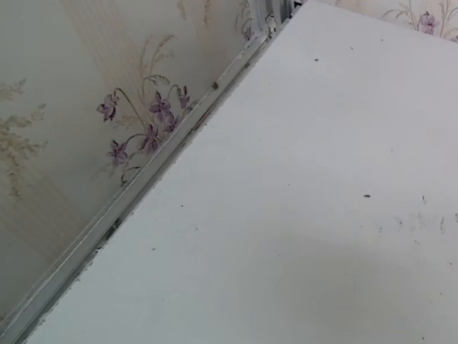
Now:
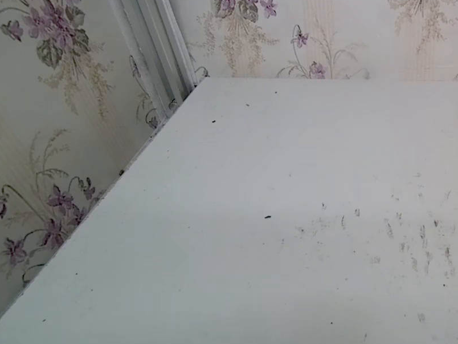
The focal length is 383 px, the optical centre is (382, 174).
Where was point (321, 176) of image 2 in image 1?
[423, 162]
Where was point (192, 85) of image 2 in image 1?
[292, 2]
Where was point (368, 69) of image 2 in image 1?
out of view
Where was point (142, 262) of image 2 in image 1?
[243, 211]
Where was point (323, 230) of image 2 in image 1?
[421, 228]
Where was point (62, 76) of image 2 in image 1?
out of view
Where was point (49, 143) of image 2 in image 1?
[158, 48]
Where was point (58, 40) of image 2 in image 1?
out of view
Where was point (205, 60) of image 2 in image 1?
out of view
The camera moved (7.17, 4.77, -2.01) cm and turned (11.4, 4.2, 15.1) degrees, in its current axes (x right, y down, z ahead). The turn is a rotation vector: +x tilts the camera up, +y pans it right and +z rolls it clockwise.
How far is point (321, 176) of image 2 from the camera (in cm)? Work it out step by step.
In image 1: (423, 162)
Lens distortion: small
With the camera's turn undone = (423, 162) rotated by (-11.4, -4.2, -15.1) degrees = (401, 231)
Disparity in x = 401 - 321 = 80 px
Pixels from centre = 401 - 382 = 19 px
Depth = (focal length * move right - pixels from centre * move ahead) / disparity = (383 * 7.17 - 19 * (-2.01)) / 80 = (2746.11 - (-38.19)) / 80 = 2784.3 / 80 = 34.8 cm
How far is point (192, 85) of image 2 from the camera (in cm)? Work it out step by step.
In image 1: (292, 2)
Lens distortion: small, but non-square pixels can throw off triangulation
Estimated depth ≈ 52.6 cm
